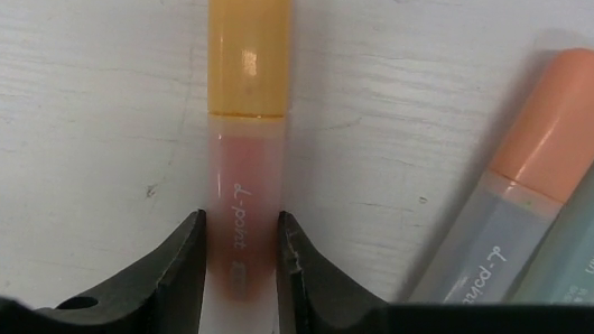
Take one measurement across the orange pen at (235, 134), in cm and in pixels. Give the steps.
Physical span ≈ 2.2 cm
Opposite edges: (209, 134), (284, 135)
Span in pixels = sqrt((284 - 209)^2 + (135 - 134)^2) = 75 px
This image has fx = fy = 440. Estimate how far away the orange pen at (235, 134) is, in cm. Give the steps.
Depth = focal length * physical span / span in pixels = 440 * 2.2 / 75 = 12.9 cm
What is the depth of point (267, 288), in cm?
14.7
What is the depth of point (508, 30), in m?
0.131
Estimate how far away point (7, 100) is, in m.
0.151
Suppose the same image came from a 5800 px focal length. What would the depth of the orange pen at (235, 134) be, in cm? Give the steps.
Depth = focal length * physical span / span in pixels = 5800 * 2.2 / 75 = 170.1 cm
